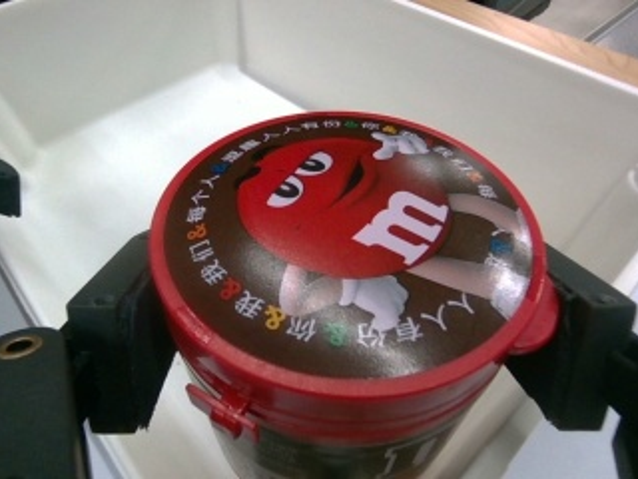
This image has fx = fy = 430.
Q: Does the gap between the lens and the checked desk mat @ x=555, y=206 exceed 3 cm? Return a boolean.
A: I don't see any checked desk mat in this image.
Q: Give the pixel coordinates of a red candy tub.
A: x=347, y=300
